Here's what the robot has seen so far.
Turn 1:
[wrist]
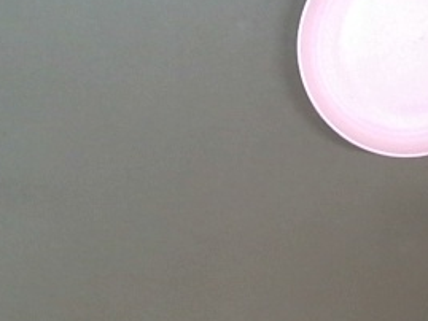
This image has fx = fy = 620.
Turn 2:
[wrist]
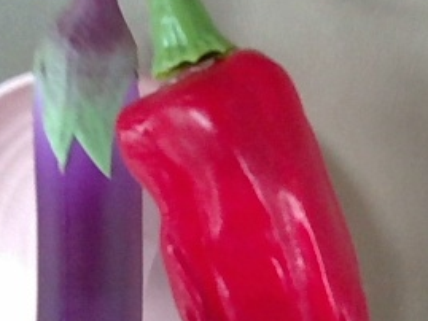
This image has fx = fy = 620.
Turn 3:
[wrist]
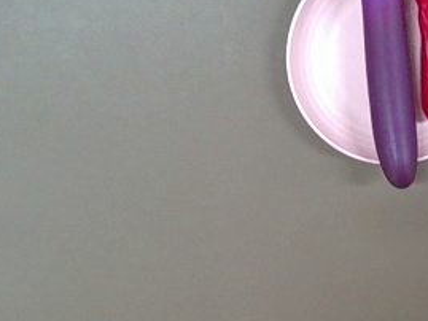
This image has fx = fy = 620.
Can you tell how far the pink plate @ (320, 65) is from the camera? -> I'd say 578 millimetres.
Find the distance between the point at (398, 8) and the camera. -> The depth is 511 millimetres.
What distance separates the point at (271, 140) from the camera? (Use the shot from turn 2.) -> Roughly 117 millimetres.
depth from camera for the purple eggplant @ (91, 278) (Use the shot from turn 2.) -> Approximately 228 millimetres.
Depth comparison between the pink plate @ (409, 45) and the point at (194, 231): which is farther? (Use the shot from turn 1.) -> The point at (194, 231), by depth.
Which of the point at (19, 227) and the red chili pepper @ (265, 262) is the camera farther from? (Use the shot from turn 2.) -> The point at (19, 227), it's more distant.
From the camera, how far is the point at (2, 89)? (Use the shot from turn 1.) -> The depth is 654 millimetres.
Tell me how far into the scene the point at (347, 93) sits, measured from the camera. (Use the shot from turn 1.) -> Around 564 millimetres.
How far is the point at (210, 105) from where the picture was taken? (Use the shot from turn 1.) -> 610 millimetres.
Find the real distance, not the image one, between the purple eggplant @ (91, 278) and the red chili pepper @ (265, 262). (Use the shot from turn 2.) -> About 125 millimetres, straight-line.
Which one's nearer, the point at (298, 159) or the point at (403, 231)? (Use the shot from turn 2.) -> It's the point at (298, 159).
